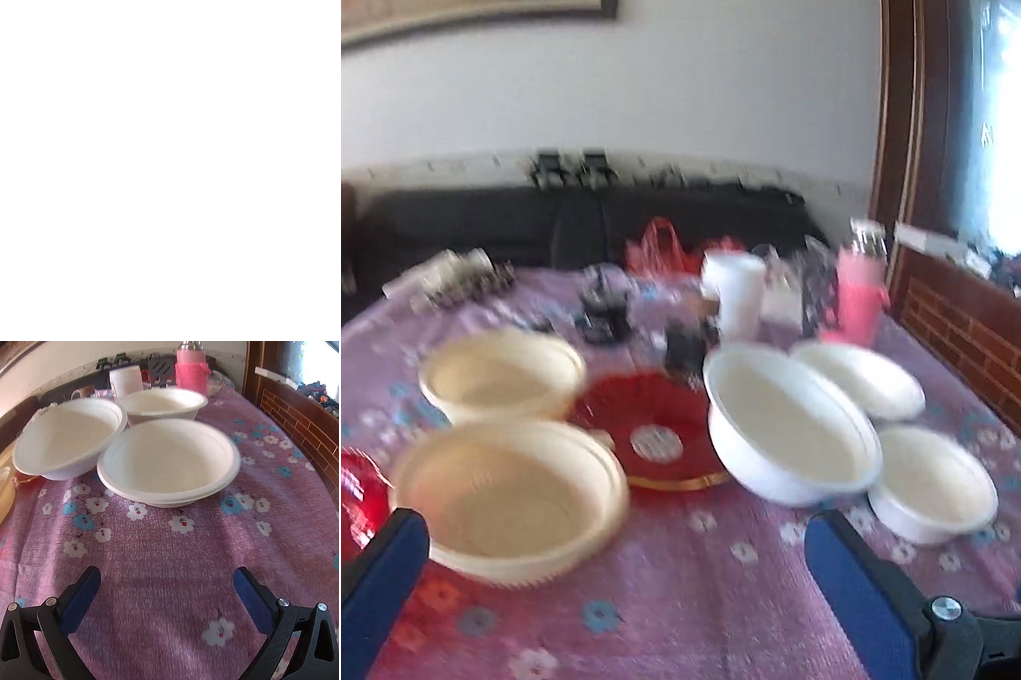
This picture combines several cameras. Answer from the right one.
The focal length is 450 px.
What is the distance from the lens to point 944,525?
0.838 ft

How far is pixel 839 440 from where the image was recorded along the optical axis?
349 mm

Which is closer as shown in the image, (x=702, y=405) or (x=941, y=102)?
(x=702, y=405)

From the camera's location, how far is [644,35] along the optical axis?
1522mm

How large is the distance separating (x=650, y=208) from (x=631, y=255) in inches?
12.58

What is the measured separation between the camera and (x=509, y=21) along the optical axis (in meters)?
1.40

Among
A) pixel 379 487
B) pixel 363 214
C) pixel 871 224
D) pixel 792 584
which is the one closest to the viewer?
pixel 379 487

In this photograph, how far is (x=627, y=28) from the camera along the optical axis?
59.09 inches

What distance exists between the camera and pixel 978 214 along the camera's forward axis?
1.43 m

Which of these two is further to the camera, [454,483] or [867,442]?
[867,442]

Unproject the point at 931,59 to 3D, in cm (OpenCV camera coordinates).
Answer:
(96.8, -104.7, 122.0)

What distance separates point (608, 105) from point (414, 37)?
3.054 ft

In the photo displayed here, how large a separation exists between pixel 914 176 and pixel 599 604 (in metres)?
1.69

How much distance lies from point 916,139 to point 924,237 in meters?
0.42

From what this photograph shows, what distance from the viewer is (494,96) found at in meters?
1.52

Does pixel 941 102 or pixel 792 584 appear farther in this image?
pixel 941 102

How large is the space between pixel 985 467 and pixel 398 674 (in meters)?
0.55

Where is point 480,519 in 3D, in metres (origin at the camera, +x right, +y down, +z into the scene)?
(-0.134, 0.122, 0.265)

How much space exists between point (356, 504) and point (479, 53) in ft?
6.16

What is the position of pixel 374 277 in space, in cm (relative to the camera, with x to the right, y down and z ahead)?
(-115.4, -26.9, 140.6)

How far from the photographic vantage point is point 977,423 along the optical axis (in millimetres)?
463

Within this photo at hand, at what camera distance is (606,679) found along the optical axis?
17.9cm

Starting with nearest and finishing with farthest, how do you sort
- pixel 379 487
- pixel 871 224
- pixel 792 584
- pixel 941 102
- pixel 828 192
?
pixel 379 487
pixel 792 584
pixel 871 224
pixel 941 102
pixel 828 192
